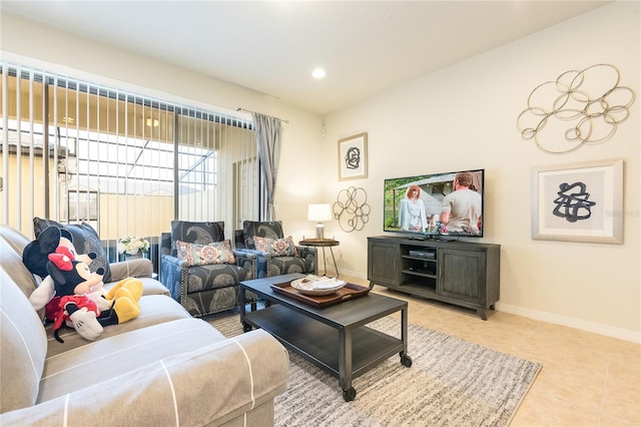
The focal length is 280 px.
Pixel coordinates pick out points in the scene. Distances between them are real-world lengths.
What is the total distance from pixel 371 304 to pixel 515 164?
2.24 metres

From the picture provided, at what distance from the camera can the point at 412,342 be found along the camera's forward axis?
2.26 m

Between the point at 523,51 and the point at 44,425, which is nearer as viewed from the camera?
the point at 44,425

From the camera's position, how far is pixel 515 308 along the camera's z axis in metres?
2.91

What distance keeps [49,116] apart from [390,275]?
4.00m

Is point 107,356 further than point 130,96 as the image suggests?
No

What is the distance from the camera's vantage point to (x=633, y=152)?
231 centimetres

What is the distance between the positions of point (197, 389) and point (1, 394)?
396mm

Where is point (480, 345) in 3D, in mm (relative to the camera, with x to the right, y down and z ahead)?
(1250, 1031, 2225)

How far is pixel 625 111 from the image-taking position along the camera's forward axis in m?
2.34

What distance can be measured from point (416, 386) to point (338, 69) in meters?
3.33

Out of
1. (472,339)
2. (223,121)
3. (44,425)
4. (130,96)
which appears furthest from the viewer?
(223,121)

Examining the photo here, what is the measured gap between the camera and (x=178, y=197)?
365 cm

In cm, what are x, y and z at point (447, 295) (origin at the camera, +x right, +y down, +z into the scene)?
(133, 86, 299)

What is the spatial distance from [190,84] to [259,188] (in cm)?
162

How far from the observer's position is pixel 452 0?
2.36 metres

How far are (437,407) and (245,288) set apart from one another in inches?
61.2

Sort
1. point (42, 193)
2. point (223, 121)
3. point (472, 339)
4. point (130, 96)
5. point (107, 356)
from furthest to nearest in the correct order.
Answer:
point (223, 121) > point (130, 96) > point (42, 193) > point (472, 339) > point (107, 356)

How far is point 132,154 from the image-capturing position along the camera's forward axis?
3299mm

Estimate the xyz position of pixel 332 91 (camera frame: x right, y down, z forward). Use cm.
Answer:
(17, -176, 410)

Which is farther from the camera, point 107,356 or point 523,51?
point 523,51

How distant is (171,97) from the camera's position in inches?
136

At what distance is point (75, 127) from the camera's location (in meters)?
2.96
